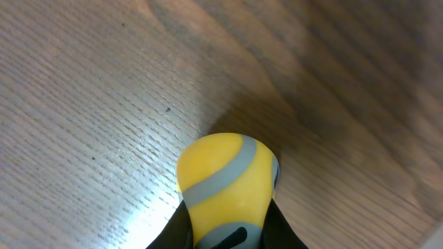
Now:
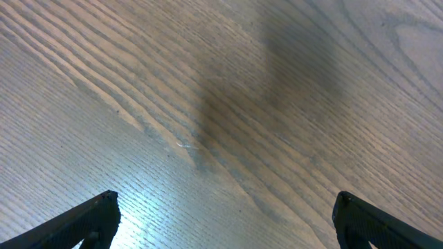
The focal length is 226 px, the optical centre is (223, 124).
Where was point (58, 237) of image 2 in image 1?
on the gripper
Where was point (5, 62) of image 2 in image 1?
out of view
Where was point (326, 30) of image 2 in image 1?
out of view
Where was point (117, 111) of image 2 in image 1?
out of view
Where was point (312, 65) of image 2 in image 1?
out of view
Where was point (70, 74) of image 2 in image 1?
out of view
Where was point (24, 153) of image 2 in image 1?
out of view
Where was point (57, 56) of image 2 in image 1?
out of view
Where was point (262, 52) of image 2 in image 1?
out of view
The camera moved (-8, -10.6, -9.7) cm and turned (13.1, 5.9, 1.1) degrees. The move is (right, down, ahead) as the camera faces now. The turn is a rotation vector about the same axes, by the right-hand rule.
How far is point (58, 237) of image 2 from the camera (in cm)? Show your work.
In image 1: it moves with the camera, so can't triangulate
Depth ≈ 6.2 cm
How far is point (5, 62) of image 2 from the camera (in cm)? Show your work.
In image 1: out of view, so can't triangulate
Depth ≈ 21.3 cm
